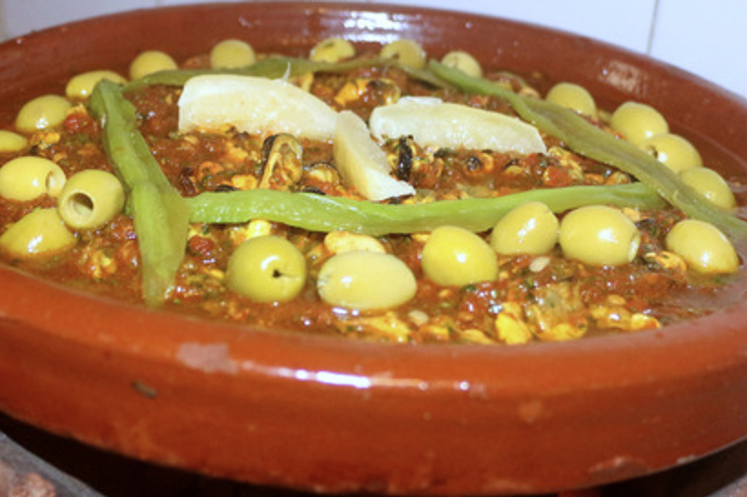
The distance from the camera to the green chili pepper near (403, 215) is 46.7 centimetres.
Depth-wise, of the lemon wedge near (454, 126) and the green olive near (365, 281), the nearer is the green olive.
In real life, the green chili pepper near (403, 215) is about 12.1 centimetres long.
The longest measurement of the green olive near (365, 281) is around 2.3 centimetres.
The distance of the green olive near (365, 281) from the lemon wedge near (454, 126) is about 9.2 centimetres.
